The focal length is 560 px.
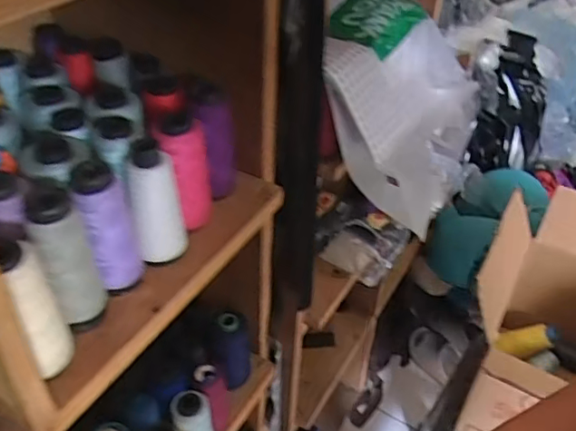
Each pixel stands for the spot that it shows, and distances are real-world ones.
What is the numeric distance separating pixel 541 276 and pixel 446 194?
1.103 feet

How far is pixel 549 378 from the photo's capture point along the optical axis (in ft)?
2.483

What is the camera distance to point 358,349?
51.19 inches

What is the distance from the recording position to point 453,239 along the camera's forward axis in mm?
1456

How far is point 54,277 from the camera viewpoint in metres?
0.405

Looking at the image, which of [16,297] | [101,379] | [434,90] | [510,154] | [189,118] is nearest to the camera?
[16,297]

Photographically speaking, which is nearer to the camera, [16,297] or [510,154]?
[16,297]

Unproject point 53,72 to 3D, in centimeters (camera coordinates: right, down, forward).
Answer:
(-22.7, -13.9, 54.4)

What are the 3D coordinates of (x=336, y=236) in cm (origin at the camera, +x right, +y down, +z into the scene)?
(8.6, 3.7, 100.0)

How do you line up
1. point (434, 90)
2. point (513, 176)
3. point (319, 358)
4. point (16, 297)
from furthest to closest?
1. point (513, 176)
2. point (319, 358)
3. point (434, 90)
4. point (16, 297)

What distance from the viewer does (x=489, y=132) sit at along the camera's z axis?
168.8 centimetres

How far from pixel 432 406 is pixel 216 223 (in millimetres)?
1115

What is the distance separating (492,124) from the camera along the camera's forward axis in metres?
1.697

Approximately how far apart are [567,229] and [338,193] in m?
0.398

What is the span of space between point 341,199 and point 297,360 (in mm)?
304

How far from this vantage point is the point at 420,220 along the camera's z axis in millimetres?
770

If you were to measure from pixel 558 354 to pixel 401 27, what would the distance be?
63.8 centimetres

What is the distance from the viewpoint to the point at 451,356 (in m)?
1.600

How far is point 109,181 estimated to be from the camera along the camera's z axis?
0.424 meters

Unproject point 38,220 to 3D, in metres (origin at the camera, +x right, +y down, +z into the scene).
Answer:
(-0.170, 0.003, 0.382)

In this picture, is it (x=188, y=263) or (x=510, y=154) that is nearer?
(x=188, y=263)

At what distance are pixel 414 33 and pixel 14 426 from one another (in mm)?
680
